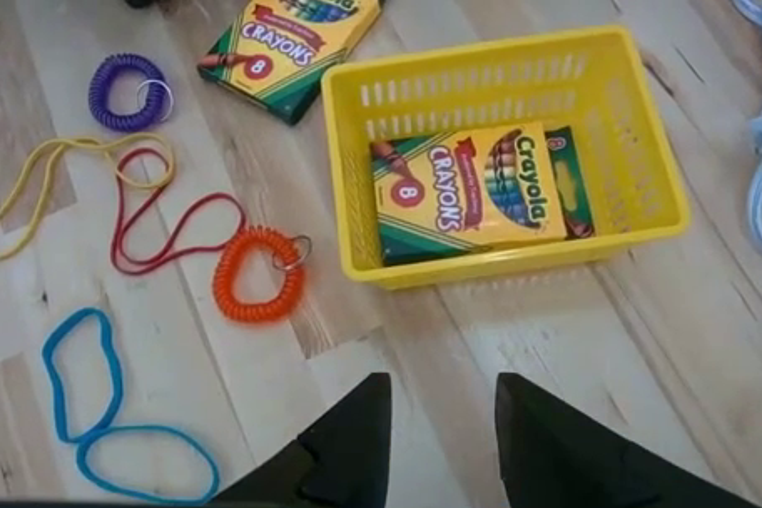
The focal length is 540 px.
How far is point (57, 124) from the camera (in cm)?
33.5
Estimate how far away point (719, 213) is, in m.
0.294
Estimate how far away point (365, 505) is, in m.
0.070
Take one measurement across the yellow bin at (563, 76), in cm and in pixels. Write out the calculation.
Actual size ≈ 15.2 cm
Opposite edges: (333, 180), (664, 134)
Size in the image = √((664 - 333)² + (180 - 134)²) = 334 px
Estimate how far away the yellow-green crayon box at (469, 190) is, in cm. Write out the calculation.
Actual size ≈ 9.5 cm
Opposite edges: (378, 204), (553, 179)
Size in the image = √((553 - 378)² + (204 - 179)²) = 177 px
Distance from the camera = focal length · actual size / size in the image = 540 · 9.5 / 177 = 29.0 cm
